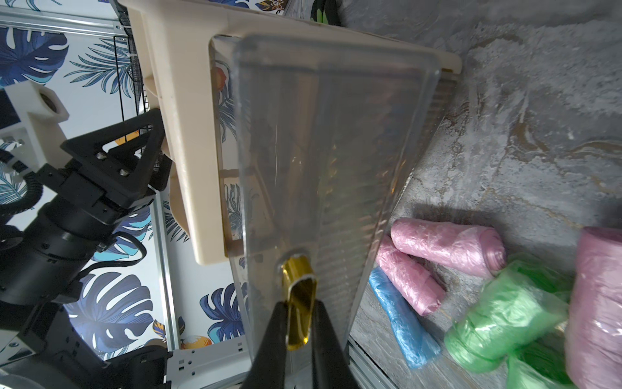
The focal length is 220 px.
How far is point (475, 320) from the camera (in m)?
0.194
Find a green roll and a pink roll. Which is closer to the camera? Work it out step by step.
Green roll: at (521, 305), depth ≈ 16.1 cm
Pink roll: at (465, 247), depth ≈ 19.2 cm
Compare the depths: 16.1 < 19.2
Answer: green roll
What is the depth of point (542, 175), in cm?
16.7
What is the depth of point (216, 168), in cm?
15.9
